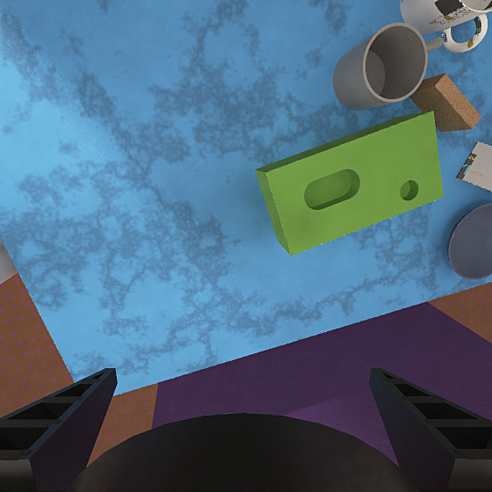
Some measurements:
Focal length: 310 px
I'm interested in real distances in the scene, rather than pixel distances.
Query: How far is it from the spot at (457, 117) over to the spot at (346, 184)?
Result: Around 0.160 m
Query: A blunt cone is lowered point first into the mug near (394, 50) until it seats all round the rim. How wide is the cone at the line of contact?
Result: Around 0.069 m
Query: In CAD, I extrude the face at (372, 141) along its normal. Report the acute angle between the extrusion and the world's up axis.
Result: Around 0 degrees
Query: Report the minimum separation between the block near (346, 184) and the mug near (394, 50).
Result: Around 0.024 m
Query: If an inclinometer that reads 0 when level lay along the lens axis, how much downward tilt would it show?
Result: Around 71 degrees
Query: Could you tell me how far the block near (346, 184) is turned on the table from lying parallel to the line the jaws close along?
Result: Around 19 degrees
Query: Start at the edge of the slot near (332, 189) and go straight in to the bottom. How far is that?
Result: Around 0.021 m
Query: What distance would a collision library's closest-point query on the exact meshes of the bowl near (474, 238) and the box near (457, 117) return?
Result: Around 0.120 m
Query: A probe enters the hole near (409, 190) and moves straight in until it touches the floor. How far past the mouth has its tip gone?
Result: Around 0.016 m
